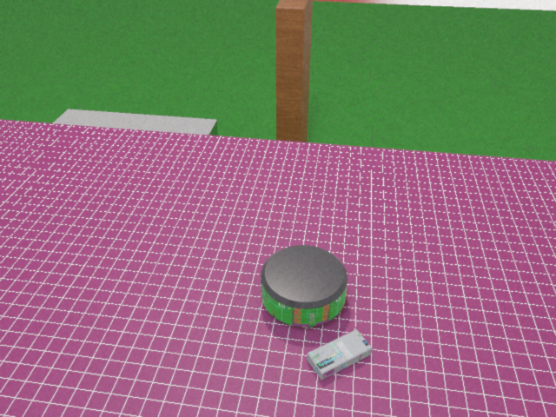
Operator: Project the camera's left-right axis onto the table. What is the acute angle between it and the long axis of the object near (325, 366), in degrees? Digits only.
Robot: 29
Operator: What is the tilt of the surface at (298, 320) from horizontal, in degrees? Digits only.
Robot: 90
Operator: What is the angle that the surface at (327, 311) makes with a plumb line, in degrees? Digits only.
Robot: 0
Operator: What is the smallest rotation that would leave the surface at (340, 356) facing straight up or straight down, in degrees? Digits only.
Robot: 0
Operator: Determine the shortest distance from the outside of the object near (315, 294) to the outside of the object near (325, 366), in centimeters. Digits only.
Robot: 2.3
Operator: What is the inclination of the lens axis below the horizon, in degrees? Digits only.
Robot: 38
